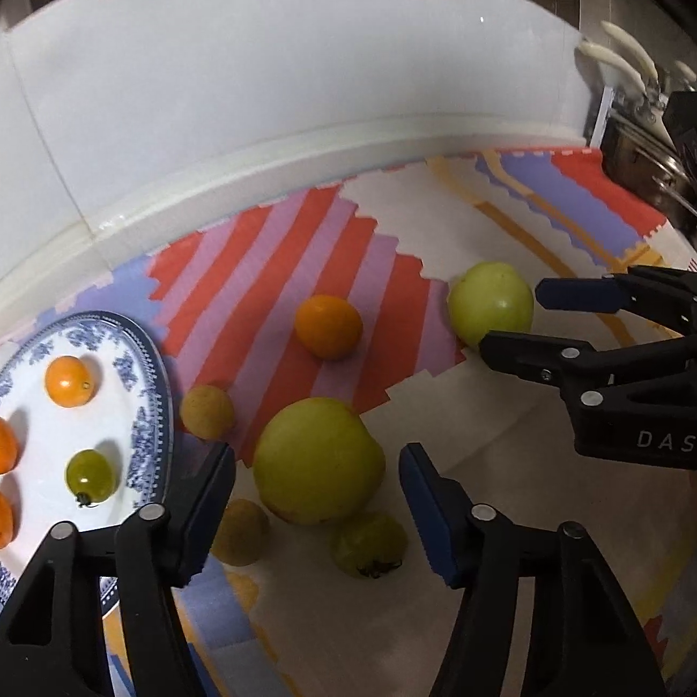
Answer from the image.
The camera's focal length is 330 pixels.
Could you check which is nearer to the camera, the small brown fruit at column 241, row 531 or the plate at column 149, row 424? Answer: the small brown fruit
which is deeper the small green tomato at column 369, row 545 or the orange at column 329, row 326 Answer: the orange
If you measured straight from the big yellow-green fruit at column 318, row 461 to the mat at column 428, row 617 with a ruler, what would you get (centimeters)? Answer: about 8.8 centimeters
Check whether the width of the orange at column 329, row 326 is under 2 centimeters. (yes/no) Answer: no
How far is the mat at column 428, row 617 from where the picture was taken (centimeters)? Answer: about 10.3 centimeters
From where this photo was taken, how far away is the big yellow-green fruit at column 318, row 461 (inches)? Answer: about 4.1 inches
